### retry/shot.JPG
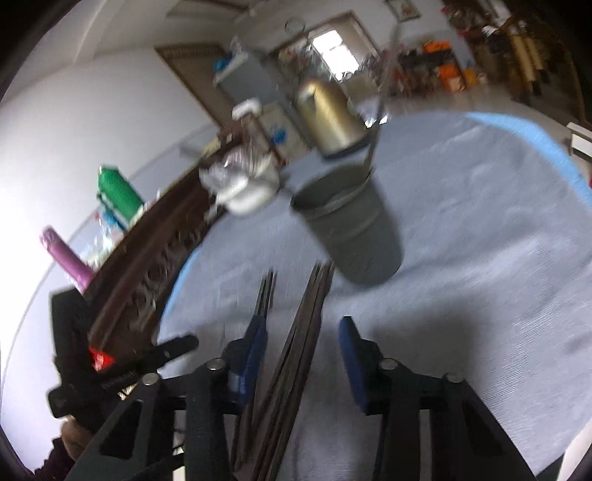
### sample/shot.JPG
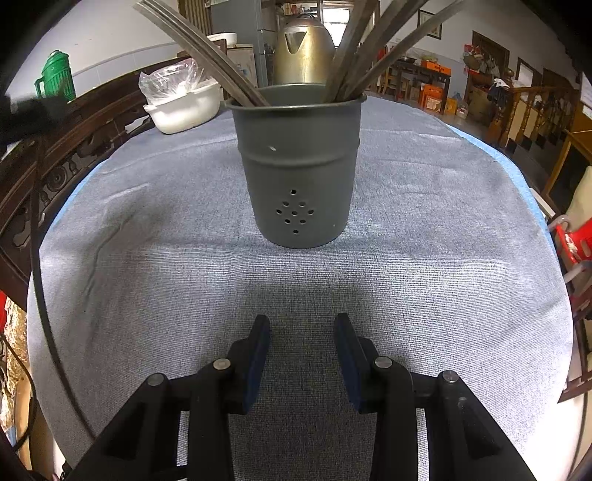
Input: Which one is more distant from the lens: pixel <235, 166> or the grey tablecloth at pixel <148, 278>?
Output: Pixel <235, 166>
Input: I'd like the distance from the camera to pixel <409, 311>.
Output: ~12.8 cm
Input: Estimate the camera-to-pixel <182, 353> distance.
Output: ~11.7 cm
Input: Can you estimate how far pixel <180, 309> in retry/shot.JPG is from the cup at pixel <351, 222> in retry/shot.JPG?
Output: ~40.4 cm
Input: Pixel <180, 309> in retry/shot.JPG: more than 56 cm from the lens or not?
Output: Nope
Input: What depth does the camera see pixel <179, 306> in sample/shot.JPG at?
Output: ~13.6 cm
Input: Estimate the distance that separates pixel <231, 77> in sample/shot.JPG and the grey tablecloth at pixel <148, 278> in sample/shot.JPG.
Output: ~15.5 cm
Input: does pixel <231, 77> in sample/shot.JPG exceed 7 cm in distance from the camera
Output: Yep
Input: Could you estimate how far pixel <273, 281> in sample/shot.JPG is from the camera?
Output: ~14.5 cm
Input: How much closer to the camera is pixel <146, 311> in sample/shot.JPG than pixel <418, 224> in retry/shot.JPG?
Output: 9.8 cm
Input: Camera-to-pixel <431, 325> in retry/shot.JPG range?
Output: ~15.3 cm
